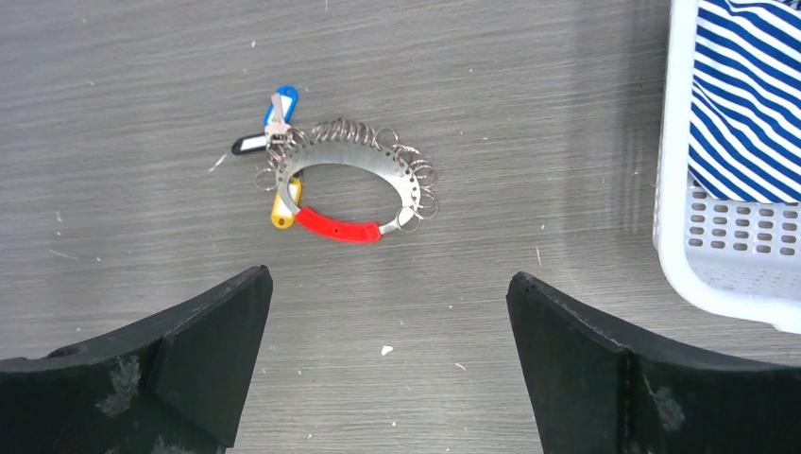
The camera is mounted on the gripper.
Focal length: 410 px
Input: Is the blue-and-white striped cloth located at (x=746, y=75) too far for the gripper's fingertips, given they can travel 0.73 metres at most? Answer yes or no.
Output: No
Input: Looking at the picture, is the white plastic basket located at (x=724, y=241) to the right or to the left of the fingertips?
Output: Right
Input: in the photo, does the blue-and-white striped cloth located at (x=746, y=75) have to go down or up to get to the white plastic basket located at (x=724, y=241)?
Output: Down
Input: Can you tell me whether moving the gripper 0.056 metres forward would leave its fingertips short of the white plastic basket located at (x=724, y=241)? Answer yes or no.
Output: Yes
